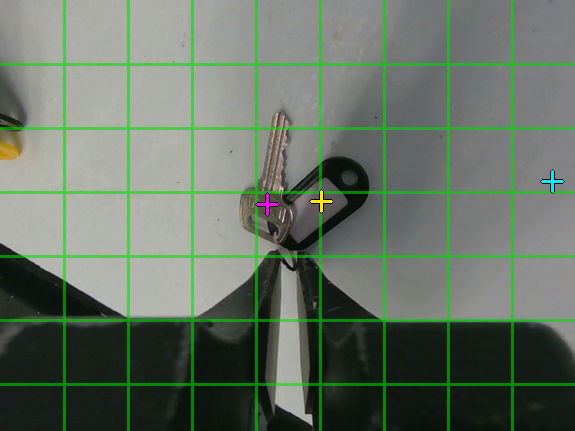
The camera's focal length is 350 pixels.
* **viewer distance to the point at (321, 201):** 14.5 cm.
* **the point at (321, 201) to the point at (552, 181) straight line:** 8.2 cm.
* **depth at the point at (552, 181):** 12.0 cm.
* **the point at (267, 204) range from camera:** 15.2 cm.
